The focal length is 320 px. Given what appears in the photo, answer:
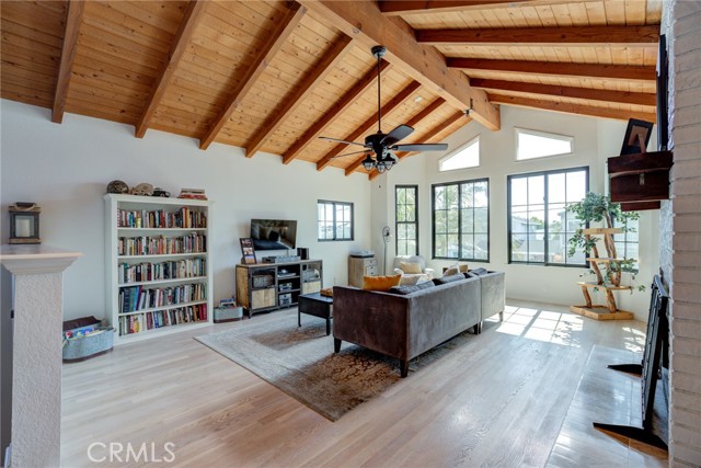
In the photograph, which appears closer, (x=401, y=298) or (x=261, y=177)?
(x=401, y=298)

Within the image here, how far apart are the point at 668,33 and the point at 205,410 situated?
13.6 feet

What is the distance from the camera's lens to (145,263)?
4.42 metres

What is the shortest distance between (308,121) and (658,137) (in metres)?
4.43

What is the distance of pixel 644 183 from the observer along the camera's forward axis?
6.40ft

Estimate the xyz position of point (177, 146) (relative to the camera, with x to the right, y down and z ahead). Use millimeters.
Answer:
(-2626, -1334, 4898)

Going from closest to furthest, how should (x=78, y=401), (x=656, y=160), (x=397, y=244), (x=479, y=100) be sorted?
(x=656, y=160) → (x=78, y=401) → (x=479, y=100) → (x=397, y=244)

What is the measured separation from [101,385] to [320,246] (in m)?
4.47

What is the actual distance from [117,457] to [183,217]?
323cm

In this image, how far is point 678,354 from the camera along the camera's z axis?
1.66 metres

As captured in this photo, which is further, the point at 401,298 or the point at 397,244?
the point at 397,244

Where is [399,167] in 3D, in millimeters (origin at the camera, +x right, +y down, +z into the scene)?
(1149, -1576, 7590)

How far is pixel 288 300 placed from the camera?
5.80m

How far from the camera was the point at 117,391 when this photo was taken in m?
2.81

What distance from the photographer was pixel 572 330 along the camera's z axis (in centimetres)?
438

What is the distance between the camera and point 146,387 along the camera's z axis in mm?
2893

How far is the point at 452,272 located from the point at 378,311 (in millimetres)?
1591

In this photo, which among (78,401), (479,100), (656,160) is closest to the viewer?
(656,160)

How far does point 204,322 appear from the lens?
4.82 metres

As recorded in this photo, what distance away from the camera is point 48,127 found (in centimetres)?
384

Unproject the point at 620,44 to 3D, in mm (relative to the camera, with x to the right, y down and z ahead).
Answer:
(2550, -1789, 3039)

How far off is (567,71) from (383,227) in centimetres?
458

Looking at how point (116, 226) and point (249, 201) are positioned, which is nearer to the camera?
point (116, 226)
